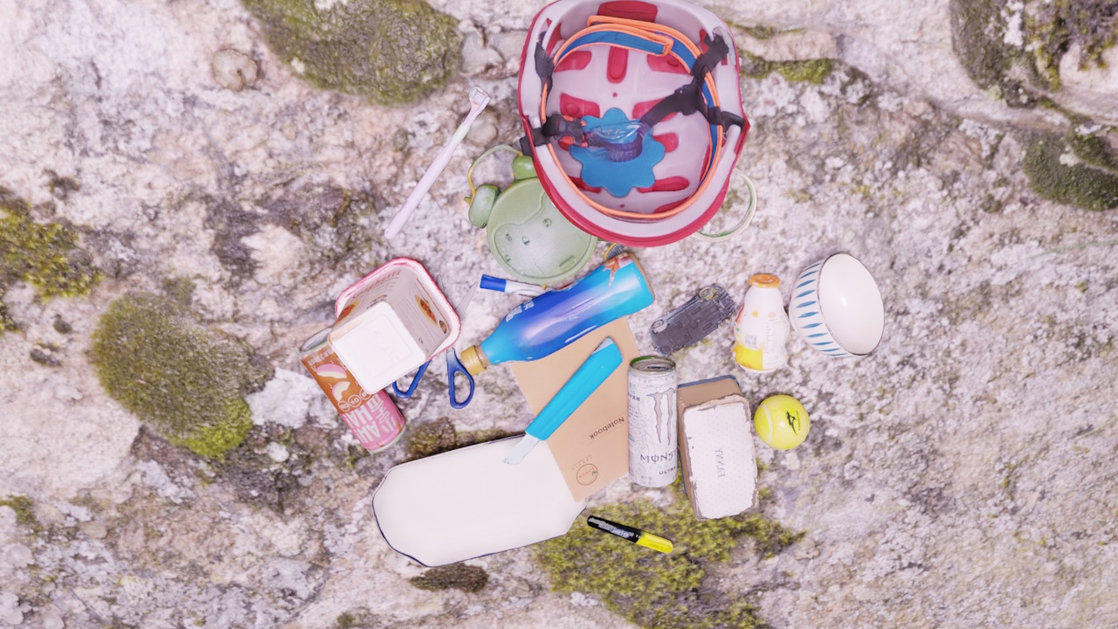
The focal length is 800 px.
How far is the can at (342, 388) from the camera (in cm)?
91.7
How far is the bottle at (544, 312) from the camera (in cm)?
87.3
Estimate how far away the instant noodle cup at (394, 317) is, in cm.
84.8
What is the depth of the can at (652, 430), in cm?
94.2
